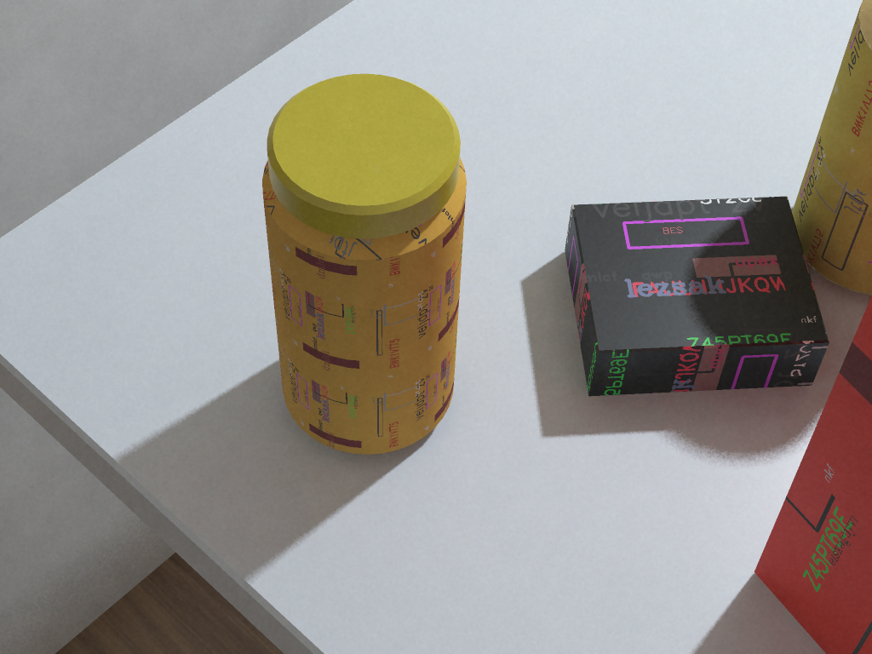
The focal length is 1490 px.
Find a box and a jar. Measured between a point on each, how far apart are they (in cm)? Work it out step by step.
Box: at (692, 296), depth ≈ 56.8 cm
Jar: at (365, 259), depth ≈ 45.9 cm
Gap in the image plane ≈ 12.0 cm
Depth gap = 56.8 - 45.9 = 10.9 cm
Distance = sqrt(gap in the image plane^2 + depth gap^2) = sqrt(12.0^2 + 10.9^2) = 16.2 cm
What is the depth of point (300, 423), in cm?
55.4
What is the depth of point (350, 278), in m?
0.47
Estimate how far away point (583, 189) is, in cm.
63.9
